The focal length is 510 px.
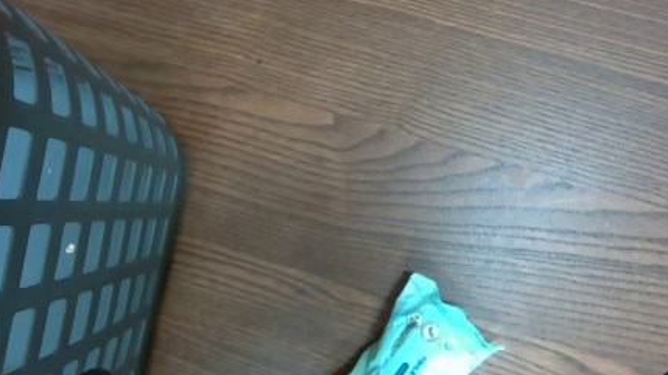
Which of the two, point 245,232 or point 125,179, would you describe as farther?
point 245,232

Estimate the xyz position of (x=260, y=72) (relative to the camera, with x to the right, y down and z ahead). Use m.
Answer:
(-0.055, -0.089, 0.405)

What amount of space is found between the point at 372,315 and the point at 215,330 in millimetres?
124

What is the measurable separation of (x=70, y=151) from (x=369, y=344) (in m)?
0.243

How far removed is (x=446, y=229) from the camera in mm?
378

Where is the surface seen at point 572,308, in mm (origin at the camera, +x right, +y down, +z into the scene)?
(180, 91, 362)

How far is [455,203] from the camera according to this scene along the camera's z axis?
1.242 ft

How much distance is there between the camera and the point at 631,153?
36.3cm

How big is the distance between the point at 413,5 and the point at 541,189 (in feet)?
0.560

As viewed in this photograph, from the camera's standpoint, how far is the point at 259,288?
1.296 ft

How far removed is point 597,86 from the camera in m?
0.369

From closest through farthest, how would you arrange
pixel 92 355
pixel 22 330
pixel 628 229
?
pixel 22 330 → pixel 92 355 → pixel 628 229

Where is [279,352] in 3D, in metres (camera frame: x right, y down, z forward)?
(-0.042, 0.128, 0.390)

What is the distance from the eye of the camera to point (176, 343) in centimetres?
40.2

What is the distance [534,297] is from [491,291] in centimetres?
3.3

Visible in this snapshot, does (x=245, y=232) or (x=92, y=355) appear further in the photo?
(x=245, y=232)

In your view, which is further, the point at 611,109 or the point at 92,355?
the point at 611,109

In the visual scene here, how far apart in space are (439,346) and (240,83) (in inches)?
9.80

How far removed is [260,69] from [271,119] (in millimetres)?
40

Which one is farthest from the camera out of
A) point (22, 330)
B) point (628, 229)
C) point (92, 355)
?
point (628, 229)

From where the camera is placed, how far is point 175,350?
0.402 metres

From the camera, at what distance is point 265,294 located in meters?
0.394

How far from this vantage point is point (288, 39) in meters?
0.404
